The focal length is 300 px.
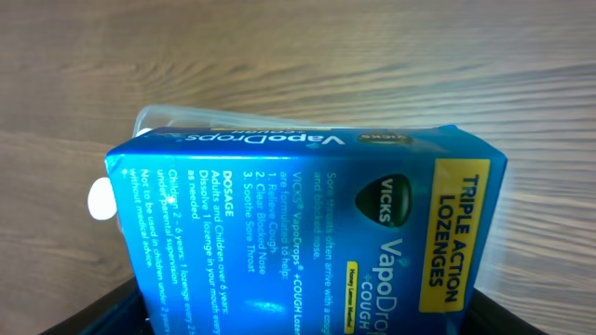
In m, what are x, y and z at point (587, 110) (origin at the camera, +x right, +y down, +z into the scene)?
(0.251, -0.048, 0.258)

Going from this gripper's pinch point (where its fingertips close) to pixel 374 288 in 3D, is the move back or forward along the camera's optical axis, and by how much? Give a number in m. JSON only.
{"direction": "back", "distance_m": 0.032}

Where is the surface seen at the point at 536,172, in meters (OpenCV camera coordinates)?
(0.215, 0.006, 0.266)

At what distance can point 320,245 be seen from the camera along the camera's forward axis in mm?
61

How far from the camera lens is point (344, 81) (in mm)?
332

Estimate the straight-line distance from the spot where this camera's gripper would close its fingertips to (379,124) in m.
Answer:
0.25

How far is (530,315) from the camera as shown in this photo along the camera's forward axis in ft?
0.85

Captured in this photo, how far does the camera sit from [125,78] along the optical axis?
44.3 centimetres

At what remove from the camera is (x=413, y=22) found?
1.025 ft

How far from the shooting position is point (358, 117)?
1.061ft

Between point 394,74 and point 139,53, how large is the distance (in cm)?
36.0

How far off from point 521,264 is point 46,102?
0.69 metres

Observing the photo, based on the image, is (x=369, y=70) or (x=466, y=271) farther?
(x=369, y=70)

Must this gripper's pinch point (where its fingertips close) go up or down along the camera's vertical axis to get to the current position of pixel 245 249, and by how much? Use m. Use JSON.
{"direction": "up", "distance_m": 0.018}

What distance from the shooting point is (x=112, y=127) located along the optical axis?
443 mm

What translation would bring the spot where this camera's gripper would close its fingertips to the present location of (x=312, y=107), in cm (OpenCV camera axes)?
(2.0, -10.1, 24.7)

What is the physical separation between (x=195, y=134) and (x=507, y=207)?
0.30 metres

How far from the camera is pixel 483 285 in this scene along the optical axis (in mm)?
272

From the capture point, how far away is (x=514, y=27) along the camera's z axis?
281 millimetres

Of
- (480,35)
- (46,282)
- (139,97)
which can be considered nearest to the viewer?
(480,35)

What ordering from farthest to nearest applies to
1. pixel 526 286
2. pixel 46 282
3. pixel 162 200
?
pixel 46 282 → pixel 526 286 → pixel 162 200

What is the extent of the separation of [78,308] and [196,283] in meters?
0.51

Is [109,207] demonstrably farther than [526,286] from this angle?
No

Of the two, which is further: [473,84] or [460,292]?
[473,84]

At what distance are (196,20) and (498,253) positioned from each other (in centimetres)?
44.4

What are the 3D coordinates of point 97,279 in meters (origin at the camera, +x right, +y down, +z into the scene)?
(-0.283, 0.163, 0.428)

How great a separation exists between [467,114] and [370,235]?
0.28 metres
